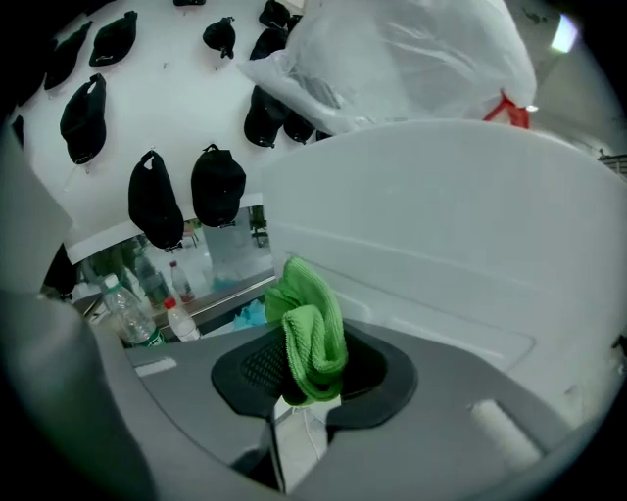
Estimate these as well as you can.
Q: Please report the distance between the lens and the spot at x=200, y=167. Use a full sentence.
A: The estimated depth of the spot at x=200, y=167 from the camera is 315 millimeters.
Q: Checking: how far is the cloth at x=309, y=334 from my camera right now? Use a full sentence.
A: The estimated depth of the cloth at x=309, y=334 from the camera is 81 millimeters.
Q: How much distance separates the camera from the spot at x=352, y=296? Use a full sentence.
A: The depth at the spot at x=352, y=296 is 85 millimeters.
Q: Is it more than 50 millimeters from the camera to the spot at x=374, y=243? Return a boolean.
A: true
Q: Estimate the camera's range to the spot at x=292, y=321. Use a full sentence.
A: The depth of the spot at x=292, y=321 is 83 millimeters.
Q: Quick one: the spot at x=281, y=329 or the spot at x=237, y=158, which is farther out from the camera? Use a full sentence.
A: Between the spot at x=237, y=158 and the spot at x=281, y=329, the greater distance from the camera belongs to the spot at x=237, y=158.
